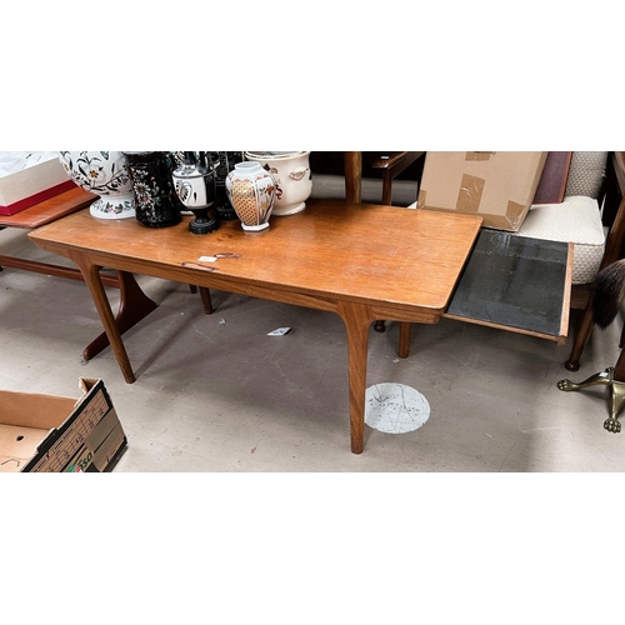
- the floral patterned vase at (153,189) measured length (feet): 0.8
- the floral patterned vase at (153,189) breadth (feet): 0.4
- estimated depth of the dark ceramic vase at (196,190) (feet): 6.5
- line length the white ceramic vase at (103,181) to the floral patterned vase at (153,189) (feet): 0.6
